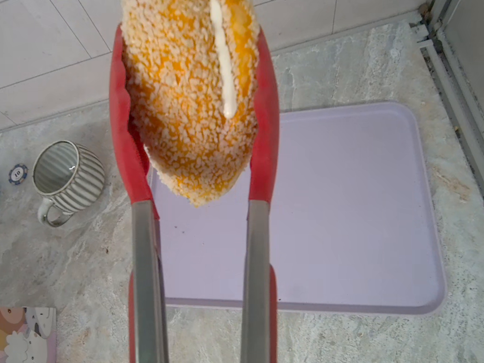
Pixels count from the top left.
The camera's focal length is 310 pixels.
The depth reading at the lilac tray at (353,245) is 398 mm.
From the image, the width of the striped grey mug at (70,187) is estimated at 98 mm.
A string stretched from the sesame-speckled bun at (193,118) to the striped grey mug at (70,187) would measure 396 mm.
